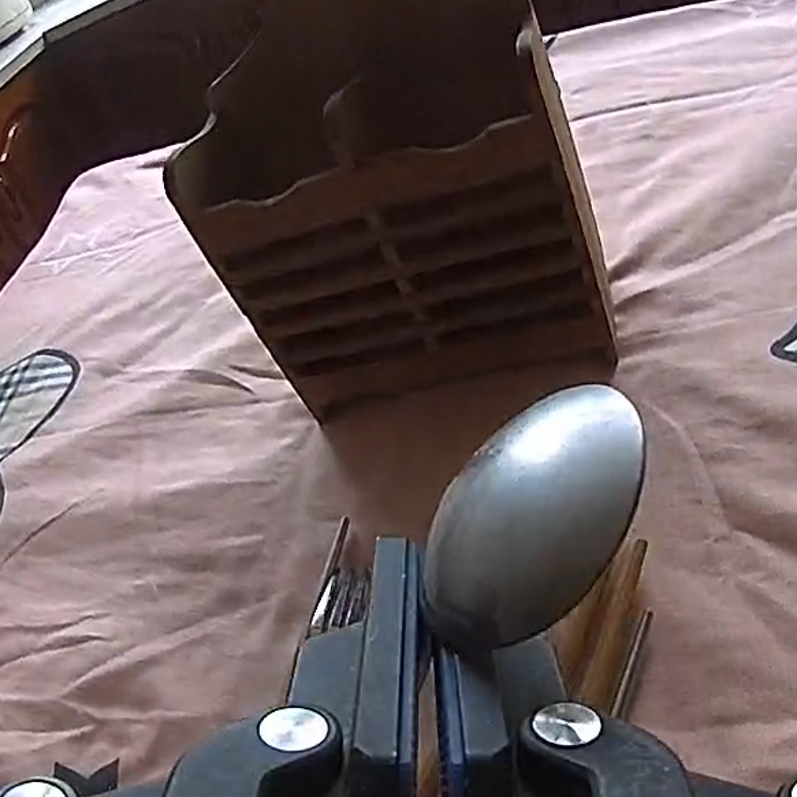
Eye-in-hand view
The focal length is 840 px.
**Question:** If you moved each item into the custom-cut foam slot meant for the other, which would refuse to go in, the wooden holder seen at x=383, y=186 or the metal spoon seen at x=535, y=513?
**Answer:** The wooden holder

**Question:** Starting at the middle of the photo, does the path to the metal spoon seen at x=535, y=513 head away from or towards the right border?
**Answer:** Towards

